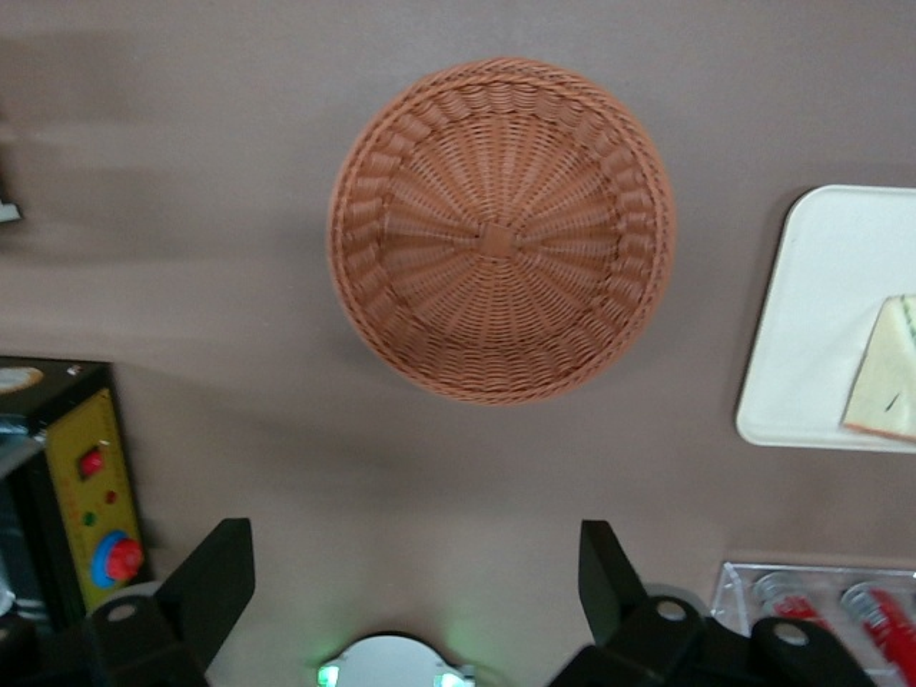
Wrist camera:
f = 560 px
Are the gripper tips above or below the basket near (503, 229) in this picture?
below
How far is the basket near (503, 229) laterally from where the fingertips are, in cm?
5.2cm to the right
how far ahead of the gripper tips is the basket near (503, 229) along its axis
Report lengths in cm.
~36.7cm
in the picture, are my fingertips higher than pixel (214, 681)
yes
